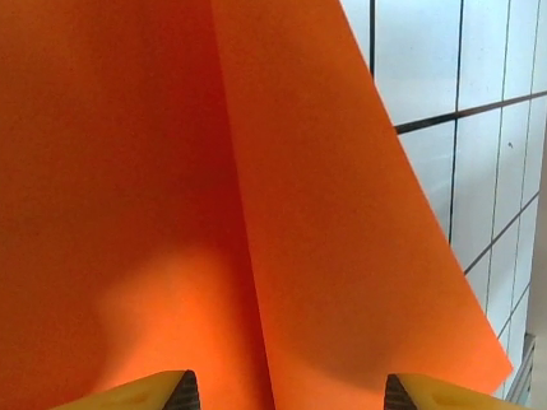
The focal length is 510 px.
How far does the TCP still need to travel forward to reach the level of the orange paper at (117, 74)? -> Roughly 0.03 meters
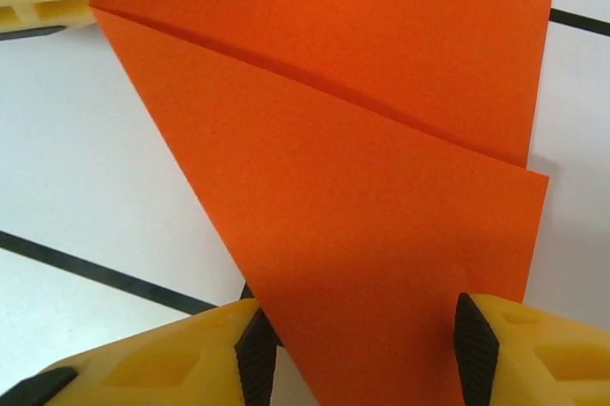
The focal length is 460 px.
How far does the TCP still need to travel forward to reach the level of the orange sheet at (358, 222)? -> Roughly 0.02 meters
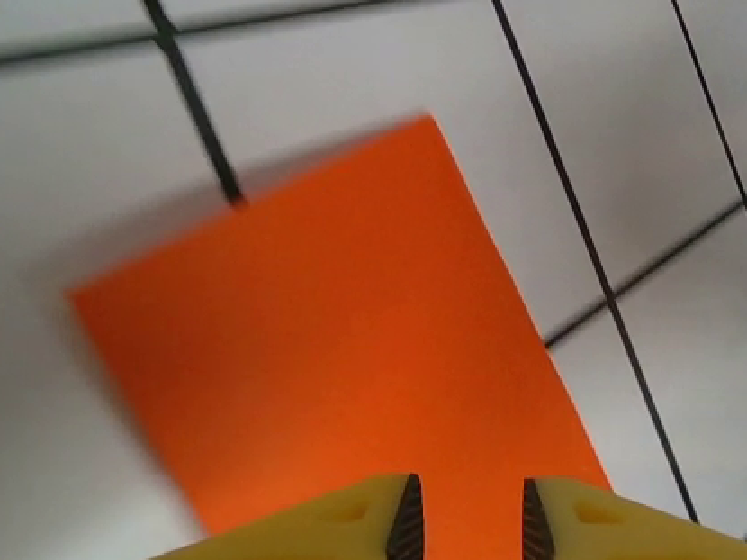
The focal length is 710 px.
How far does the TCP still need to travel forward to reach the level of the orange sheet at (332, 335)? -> Roughly 0.06 meters
